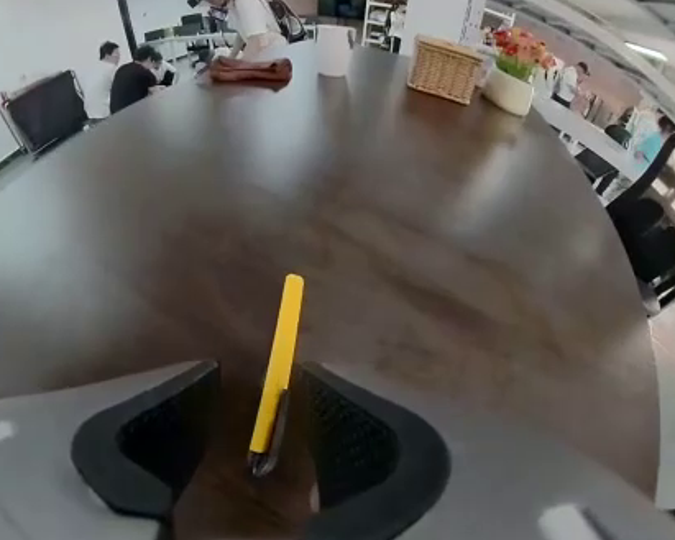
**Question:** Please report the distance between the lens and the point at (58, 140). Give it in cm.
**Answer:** Somewhere near 125.2 centimeters.

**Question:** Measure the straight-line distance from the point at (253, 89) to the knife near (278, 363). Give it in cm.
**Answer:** Approximately 40.9 centimeters.

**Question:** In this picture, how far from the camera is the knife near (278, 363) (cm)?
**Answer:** About 11.1 centimeters from the camera.

